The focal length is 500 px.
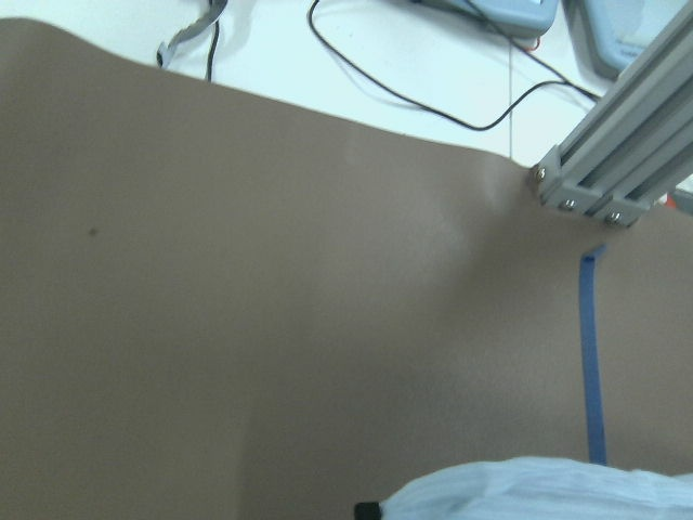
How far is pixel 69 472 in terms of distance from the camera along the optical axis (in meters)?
0.207

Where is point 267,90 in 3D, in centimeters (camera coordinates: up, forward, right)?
(15.9, 46.4, -7.3)

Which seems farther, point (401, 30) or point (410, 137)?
point (401, 30)

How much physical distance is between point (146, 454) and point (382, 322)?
0.127m

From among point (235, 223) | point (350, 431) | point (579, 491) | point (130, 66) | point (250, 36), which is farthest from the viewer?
point (250, 36)

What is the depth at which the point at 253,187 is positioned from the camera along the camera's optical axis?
0.288 m

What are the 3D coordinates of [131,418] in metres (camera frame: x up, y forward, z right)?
(-0.068, 0.221, -0.095)

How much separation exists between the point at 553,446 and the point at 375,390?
0.097 metres

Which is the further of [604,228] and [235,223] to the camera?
[604,228]

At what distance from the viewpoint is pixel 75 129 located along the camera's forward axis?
279 mm

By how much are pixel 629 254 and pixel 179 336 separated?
27.8 centimetres

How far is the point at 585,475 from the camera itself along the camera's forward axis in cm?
21.1

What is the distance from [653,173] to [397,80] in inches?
11.06

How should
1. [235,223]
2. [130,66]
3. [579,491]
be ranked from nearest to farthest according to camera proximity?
1. [579,491]
2. [235,223]
3. [130,66]

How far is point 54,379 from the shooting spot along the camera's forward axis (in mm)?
222

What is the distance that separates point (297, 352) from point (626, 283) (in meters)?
0.211

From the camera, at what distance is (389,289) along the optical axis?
0.908 ft

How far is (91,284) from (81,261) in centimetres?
1.4

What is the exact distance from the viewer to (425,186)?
12.37 inches

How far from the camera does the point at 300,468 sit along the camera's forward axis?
22.7 cm

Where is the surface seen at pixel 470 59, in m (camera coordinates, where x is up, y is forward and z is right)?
(0.220, 0.543, 0.133)

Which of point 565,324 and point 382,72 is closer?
point 565,324

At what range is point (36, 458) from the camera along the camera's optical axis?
0.207m
